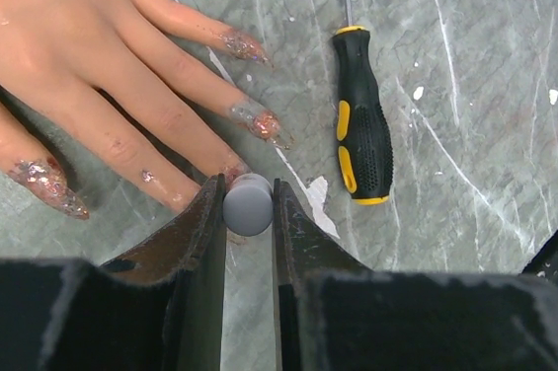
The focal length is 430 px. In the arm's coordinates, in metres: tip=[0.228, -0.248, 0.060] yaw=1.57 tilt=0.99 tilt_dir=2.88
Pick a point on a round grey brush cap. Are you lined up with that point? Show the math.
Round grey brush cap: at (247, 203)
Spot straight below the gripper: (219, 181)
Offset right in the picture ≈ -0.010 m (measured parallel to the ground, though from here the point appears right of the landing spot)
Offset up in the picture ≈ -0.003 m
Picture right, in the arm's axes = (cos(yaw), sin(yaw)) = (cos(1.57), sin(1.57)) = (0.001, 1.000)
Picture up, in the arm's axes = (-sin(yaw), cos(yaw)) = (-1.000, 0.001)
Move = offset right · picture right + offset up · picture up = -0.010 · (0.001, 1.000) + (-0.003) · (-1.000, 0.001) = (0.003, -0.010) m
Goal = tip + move = (0.228, -0.248) + (0.003, -0.010) = (0.231, -0.258) m
Length of the move = √(0.003² + (-0.010)²) = 0.010 m
Lined up (within 0.02 m)? 0.010 < 0.02, so yes
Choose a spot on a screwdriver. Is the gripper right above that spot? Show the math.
Screwdriver: at (363, 139)
Spot straight below the gripper: (219, 181)
Offset right in the picture ≈ 0.061 m
Offset up in the picture ≈ 0.020 m
Picture right, in the arm's axes = (cos(yaw), sin(yaw)) = (cos(1.57), sin(1.57)) = (0.001, 1.000)
Picture up, in the arm's axes = (-sin(yaw), cos(yaw)) = (-1.000, 0.001)
Move = offset right · picture right + offset up · picture up = 0.061 · (0.001, 1.000) + 0.020 · (-1.000, 0.001) = (-0.020, 0.061) m
Goal = tip + move = (0.228, -0.248) + (-0.020, 0.061) = (0.208, -0.187) m
Length of the move = √((-0.020)² + 0.061²) = 0.064 m
Lined up (within 0.02 m)? 0.064 ≥ 0.02, so no
